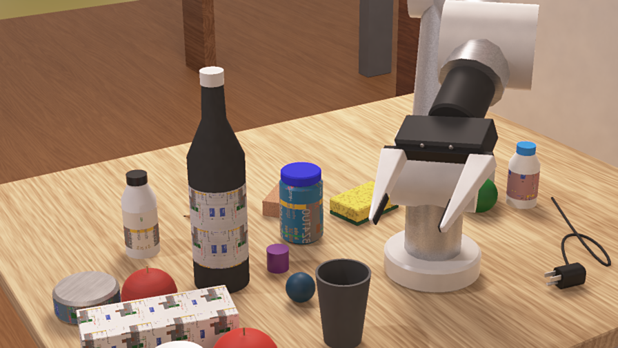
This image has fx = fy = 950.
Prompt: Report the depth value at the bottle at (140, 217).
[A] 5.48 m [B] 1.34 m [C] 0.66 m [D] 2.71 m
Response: [B] 1.34 m

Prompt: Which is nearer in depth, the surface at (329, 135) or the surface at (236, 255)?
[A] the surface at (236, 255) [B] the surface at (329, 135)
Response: [A] the surface at (236, 255)

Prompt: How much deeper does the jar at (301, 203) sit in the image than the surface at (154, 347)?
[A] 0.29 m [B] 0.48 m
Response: [A] 0.29 m

